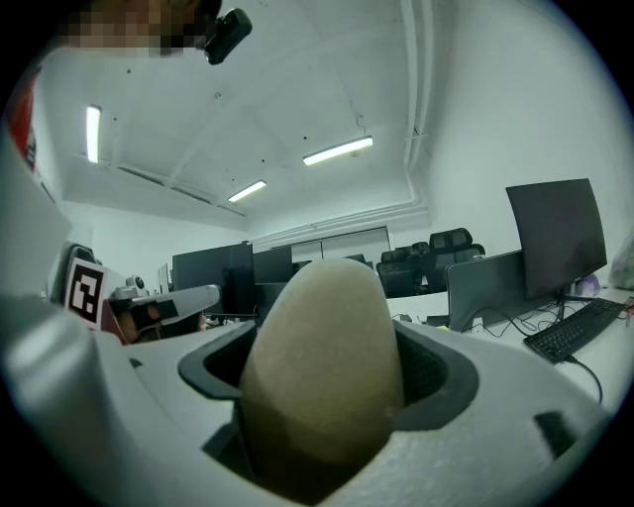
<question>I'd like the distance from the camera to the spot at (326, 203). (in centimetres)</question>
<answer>373.7</answer>
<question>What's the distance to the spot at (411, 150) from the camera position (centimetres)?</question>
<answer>206.8</answer>
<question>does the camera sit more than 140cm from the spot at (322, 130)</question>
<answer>Yes</answer>
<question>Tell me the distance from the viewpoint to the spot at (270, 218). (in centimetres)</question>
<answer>453.6</answer>
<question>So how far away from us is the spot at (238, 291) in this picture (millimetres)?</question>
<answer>659</answer>
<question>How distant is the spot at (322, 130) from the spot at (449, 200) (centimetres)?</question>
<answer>237.5</answer>
